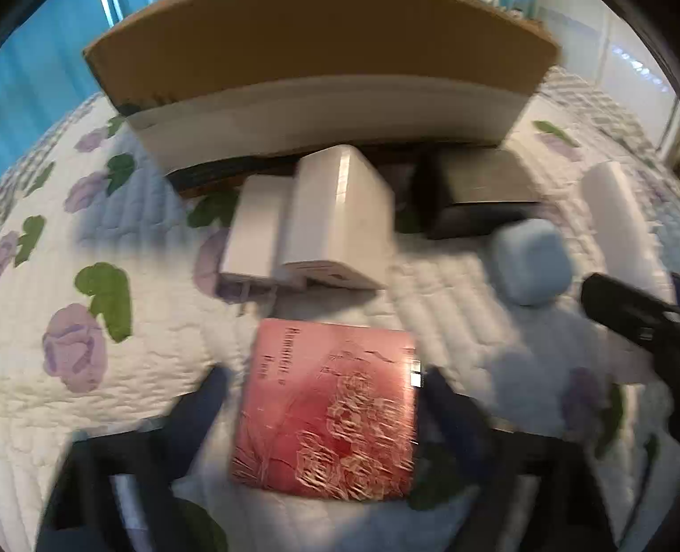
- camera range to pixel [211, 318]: 0.11 metres
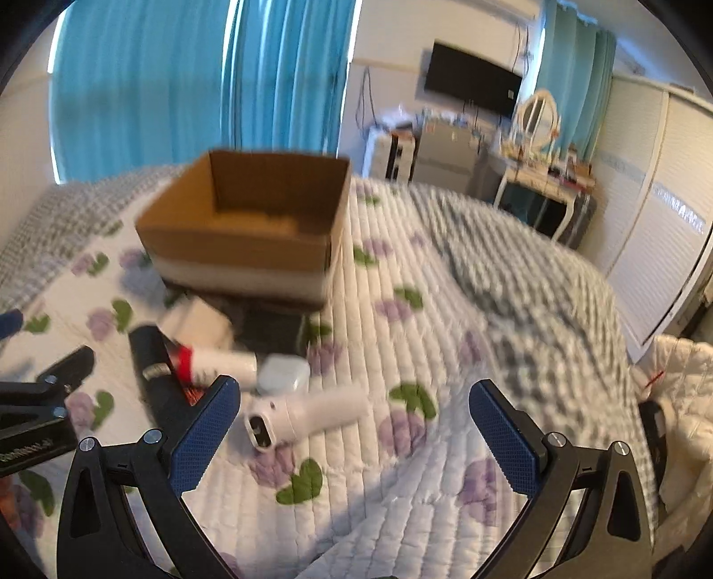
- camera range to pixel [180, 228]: 0.21 metres
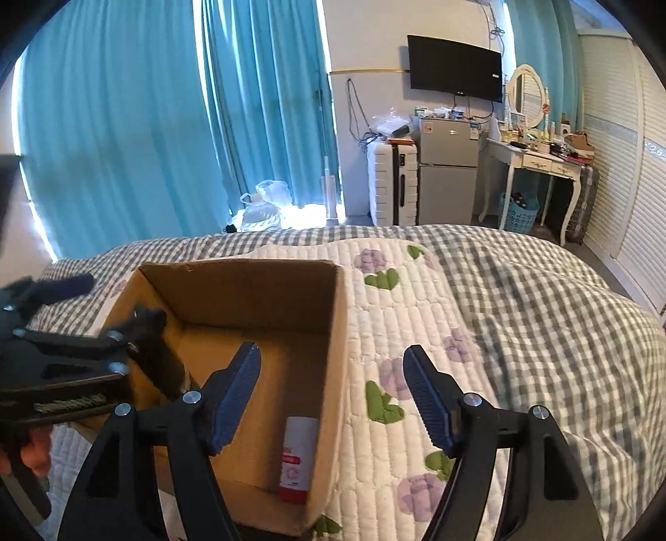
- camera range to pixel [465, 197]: 1.50 metres
